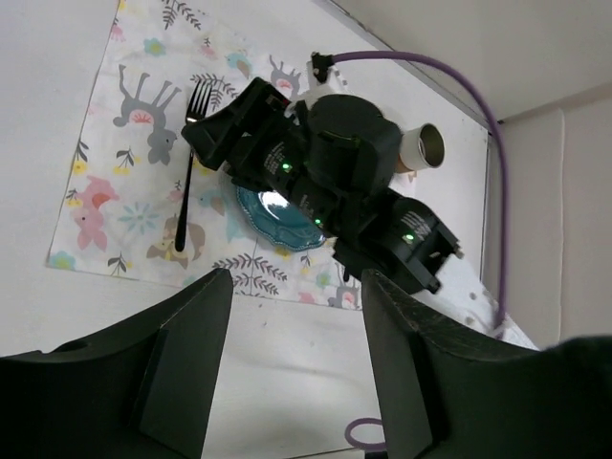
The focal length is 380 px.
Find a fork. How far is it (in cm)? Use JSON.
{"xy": [201, 98], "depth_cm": 47.7}
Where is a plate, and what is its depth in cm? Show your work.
Location: (274, 219)
Opposite edges: (236, 187), (312, 248)
Size in the image = √((312 − 236)² + (248 − 187)²) = 97 px
Actual size ≈ 14.1 cm
Depth = focal length × actual size ÷ size in the image = 380 × 14.1 ÷ 97 = 55.2 cm
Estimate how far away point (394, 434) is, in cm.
9.7
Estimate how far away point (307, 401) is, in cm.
55.2
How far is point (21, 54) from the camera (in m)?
0.367
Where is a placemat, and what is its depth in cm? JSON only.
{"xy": [116, 229], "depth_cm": 41.0}
